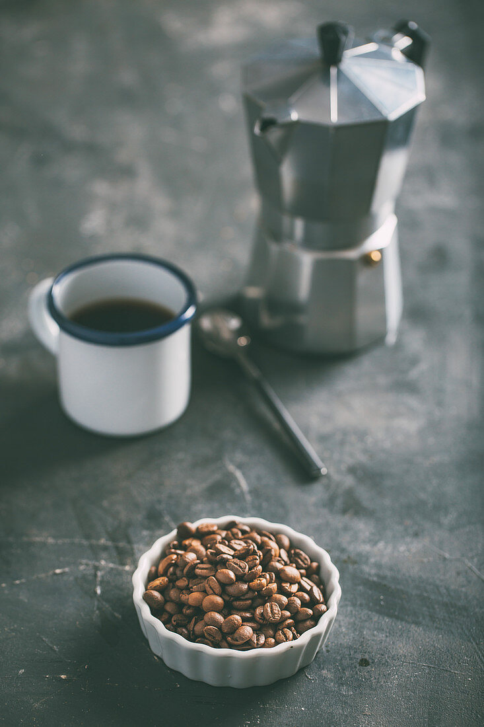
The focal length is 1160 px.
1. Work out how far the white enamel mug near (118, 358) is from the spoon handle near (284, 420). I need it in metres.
It's about 0.098 metres.
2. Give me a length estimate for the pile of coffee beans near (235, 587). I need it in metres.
Somewhere around 0.075 metres.
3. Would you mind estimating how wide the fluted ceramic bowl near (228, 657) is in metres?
Just about 0.080 metres.
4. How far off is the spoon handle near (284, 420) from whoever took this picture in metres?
Maybe 0.608 metres.
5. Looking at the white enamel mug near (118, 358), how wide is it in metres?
Close to 0.069 metres.
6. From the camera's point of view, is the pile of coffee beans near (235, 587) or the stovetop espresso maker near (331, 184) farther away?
The stovetop espresso maker lies farther out.
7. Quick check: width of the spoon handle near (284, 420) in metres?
0.007 metres, roughly.
